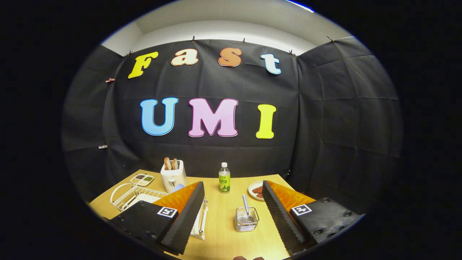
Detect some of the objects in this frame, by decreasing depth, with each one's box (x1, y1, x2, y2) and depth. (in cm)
1. yellow letter I: [256, 104, 276, 139]; 88.9 cm
2. purple letter M: [188, 98, 238, 137]; 82.3 cm
3. blue letter U: [140, 98, 178, 136]; 70.5 cm
4. green plastic bottle: [219, 162, 230, 194]; 55.6 cm
5. bread slice: [164, 157, 172, 170]; 55.3 cm
6. white toaster: [160, 160, 188, 193]; 48.5 cm

